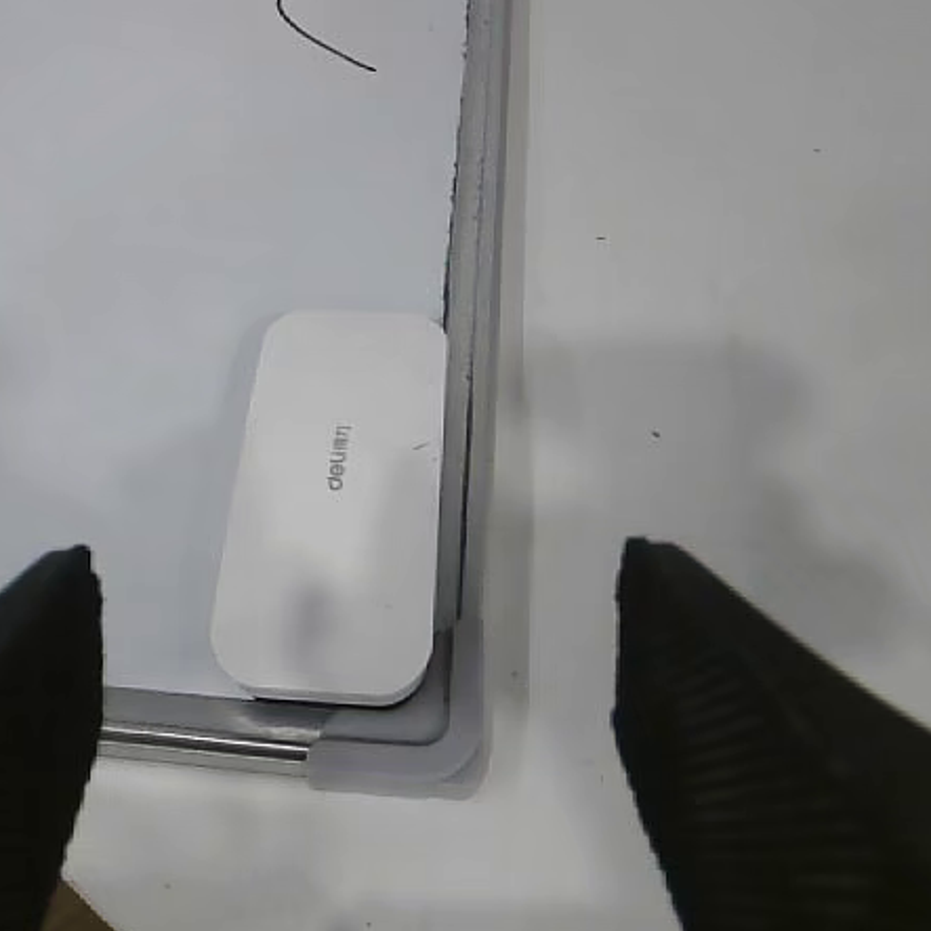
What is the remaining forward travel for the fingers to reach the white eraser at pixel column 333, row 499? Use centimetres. 17.0 cm
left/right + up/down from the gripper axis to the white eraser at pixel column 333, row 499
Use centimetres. left 0.3 cm / down 8.3 cm
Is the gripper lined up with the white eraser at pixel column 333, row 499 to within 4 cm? no
